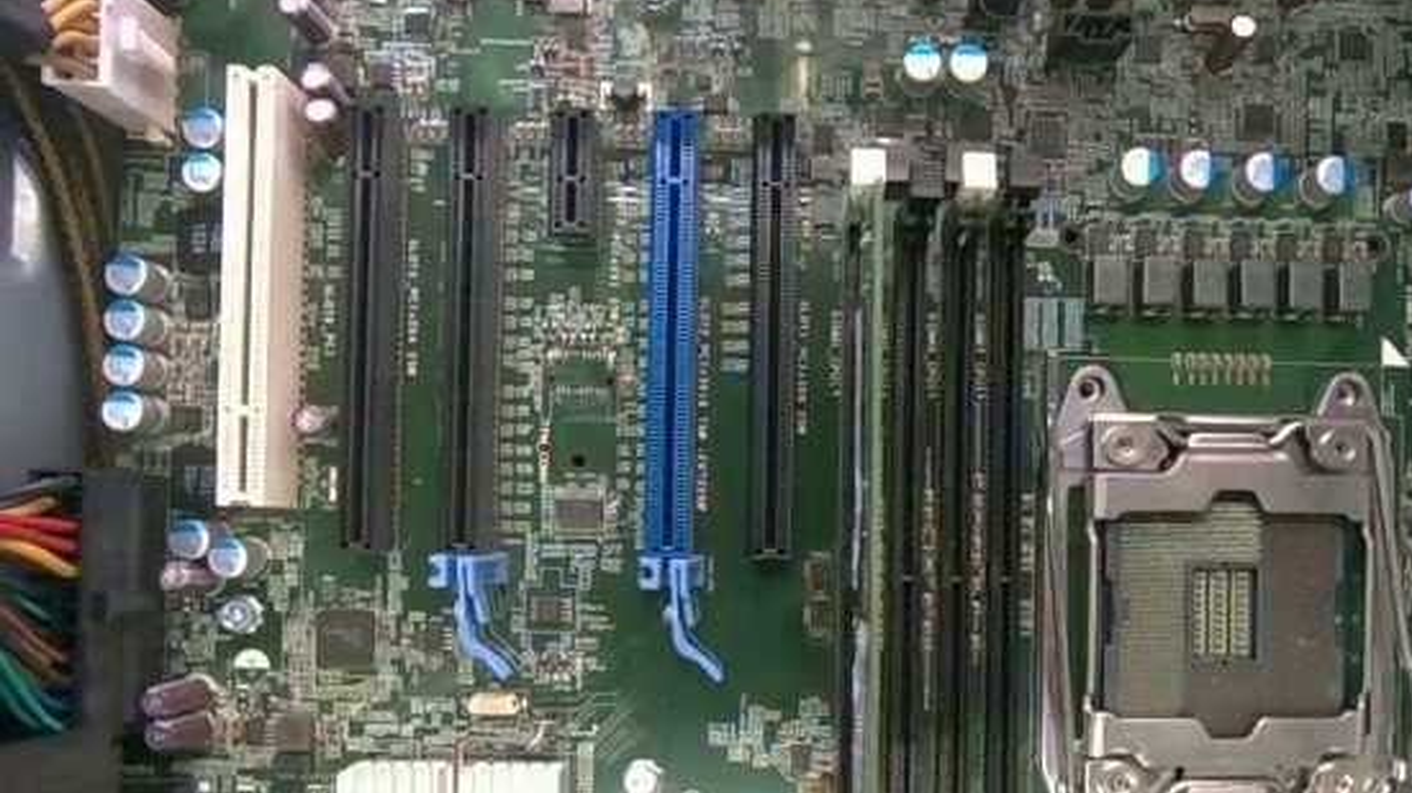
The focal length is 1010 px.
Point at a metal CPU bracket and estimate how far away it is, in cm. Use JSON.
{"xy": [1148, 468], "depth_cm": 21.3}
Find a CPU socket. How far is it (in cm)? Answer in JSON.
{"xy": [1228, 673], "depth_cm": 21.3}
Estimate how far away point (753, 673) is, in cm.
21.2
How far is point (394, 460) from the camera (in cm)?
20.9
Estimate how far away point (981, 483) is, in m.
0.213
